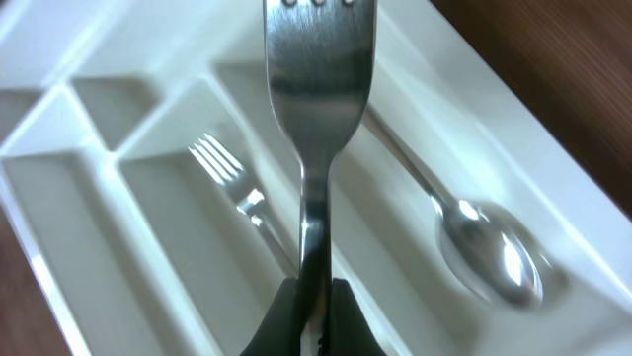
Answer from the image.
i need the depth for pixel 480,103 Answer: It's 15.3 cm away.
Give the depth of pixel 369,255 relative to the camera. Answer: 20.8 cm.
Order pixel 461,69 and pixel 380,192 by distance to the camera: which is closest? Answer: Pixel 461,69 is closer to the camera.
